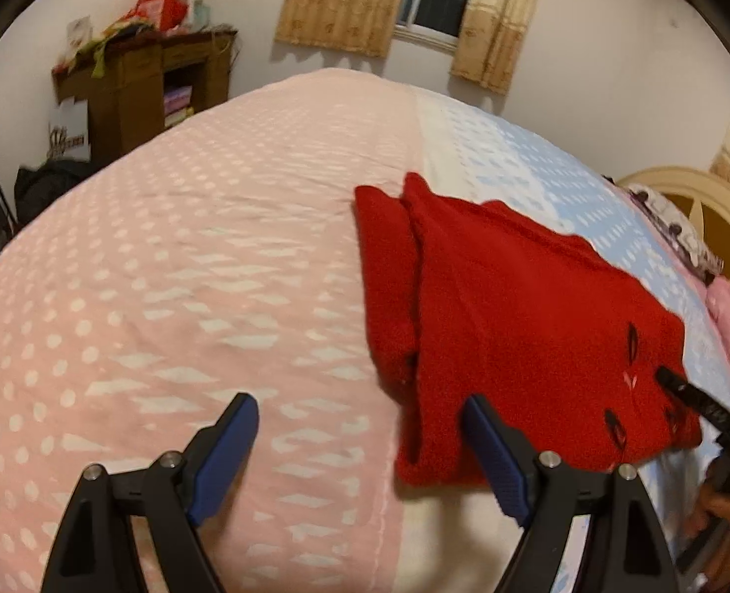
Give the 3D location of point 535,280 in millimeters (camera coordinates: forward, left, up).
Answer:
(209, -131, 14)

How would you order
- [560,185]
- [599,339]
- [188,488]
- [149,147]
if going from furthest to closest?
[560,185] → [149,147] → [599,339] → [188,488]

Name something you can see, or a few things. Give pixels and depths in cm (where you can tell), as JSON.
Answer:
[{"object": "red knitted garment", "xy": [521, 316], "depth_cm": 16.0}, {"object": "headboard", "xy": [704, 212]}, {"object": "cluttered wooden desk", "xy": [144, 93]}]

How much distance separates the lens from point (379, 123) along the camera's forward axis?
428 millimetres

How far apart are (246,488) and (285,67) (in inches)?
91.11

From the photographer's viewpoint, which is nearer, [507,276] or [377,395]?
[377,395]

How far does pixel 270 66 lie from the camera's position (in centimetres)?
160.1

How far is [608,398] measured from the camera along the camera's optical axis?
143mm

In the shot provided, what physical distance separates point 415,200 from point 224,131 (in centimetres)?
25.6

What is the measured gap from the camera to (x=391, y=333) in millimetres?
143

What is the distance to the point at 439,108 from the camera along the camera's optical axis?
26.71 inches

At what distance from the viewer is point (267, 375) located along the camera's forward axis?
0.124 m

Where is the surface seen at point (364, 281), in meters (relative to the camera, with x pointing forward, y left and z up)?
(0.180, 0.000, 0.009)

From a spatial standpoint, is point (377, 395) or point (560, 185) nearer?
point (377, 395)

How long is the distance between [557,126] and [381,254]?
2397 millimetres

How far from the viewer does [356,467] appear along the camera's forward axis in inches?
4.19

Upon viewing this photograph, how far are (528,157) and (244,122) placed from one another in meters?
0.603

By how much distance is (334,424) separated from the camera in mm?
117
